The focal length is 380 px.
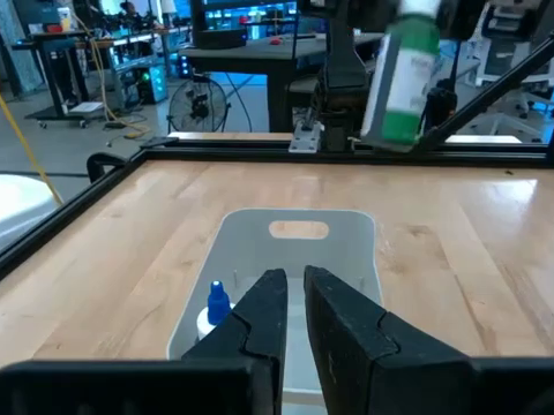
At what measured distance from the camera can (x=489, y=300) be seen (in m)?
0.361

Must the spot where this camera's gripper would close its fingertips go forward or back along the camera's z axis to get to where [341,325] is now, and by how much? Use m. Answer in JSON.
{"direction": "back", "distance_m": 0.036}

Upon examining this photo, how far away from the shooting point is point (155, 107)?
456.2cm

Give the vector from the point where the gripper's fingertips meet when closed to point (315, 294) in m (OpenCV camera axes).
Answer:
(0.005, 0.001, -0.018)

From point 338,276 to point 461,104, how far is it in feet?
1.703

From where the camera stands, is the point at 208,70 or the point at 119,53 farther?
the point at 119,53

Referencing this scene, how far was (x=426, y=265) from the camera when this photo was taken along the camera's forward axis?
413 mm

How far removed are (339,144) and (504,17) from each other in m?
0.397

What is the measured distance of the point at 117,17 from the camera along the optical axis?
13.061 feet

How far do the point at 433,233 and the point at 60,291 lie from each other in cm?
43.6

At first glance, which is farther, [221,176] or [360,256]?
[221,176]

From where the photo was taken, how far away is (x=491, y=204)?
1.729ft

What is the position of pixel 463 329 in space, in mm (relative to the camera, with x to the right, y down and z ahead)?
(162, 106, 331)

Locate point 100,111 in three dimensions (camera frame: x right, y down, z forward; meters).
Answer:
(-2.087, -1.142, 4.330)

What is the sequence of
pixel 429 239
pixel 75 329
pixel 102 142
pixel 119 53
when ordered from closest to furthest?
pixel 75 329, pixel 429 239, pixel 102 142, pixel 119 53

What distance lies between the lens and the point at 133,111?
4.476 m

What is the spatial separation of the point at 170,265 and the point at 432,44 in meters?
0.335

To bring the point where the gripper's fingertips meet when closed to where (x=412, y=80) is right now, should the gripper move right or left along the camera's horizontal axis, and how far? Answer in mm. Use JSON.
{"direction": "right", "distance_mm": 76}

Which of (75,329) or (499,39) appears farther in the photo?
(75,329)

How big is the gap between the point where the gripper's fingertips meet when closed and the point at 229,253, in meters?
0.252

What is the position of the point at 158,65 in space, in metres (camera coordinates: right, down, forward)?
(-1.415, -1.701, 4.408)

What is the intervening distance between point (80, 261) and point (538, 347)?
18.49 inches

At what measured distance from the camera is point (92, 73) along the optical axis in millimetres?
4303

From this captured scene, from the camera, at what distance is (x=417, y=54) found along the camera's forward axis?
0.225m

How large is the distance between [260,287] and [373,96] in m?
0.182

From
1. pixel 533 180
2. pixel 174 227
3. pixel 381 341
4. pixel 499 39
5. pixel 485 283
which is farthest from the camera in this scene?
pixel 533 180

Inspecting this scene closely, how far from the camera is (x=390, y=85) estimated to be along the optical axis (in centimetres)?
22.8
